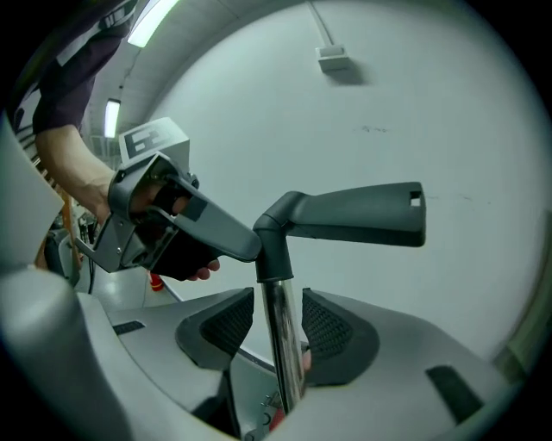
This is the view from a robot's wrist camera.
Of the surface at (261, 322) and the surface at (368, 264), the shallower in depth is the surface at (368, 264).
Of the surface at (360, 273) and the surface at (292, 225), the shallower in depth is the surface at (292, 225).
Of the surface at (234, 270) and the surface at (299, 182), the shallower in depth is the surface at (299, 182).
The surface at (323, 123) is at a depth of 279 mm.
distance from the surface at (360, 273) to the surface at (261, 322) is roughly 413 mm
